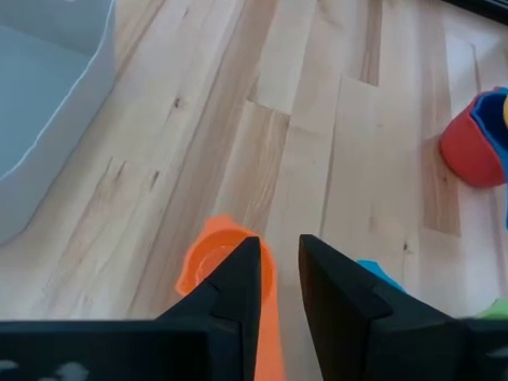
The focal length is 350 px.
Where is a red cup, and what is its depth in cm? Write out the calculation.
Pixel: (467, 152)
Edges: (458, 115), (479, 187)
Span in the image = sqrt((479 - 458)^2 + (187 - 115)^2) = 75 px
Real span ≈ 7.1 cm
Depth = focal length * real span / span in the image = 350 * 7.1 / 75 = 33.1 cm
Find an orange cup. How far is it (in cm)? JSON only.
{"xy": [223, 234], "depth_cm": 23.5}
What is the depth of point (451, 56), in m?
0.43
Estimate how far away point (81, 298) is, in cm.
22.2
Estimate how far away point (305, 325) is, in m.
0.25
